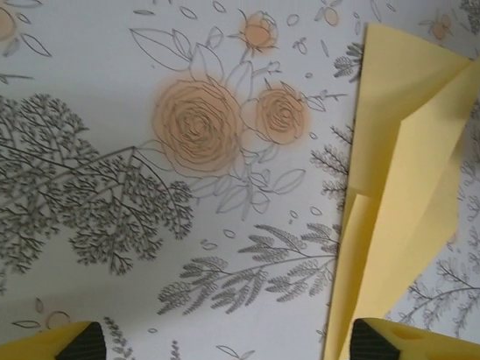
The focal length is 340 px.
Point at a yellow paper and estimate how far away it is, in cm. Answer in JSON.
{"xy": [419, 89], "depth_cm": 20.0}
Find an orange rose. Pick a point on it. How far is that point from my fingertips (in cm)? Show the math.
Where the fingertips would meet: at (226, 335), depth: about 9.4 cm
Orange rose: at (196, 118), depth: about 14.1 cm
Ahead = object depth - fingertip depth = 14.1 - 9.4 = 4.7 cm
Right of the fingertips: about -1.2 cm
Down from the fingertips: about -7.2 cm
Total distance = sqrt(ahead^2 + right^2 + down^2) = sqrt(4.7^2 + (-1.2)^2 + (-7.2)^2) = 8.7 cm
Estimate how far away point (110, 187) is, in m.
0.126
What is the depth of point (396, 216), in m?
0.165
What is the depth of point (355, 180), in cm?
17.6
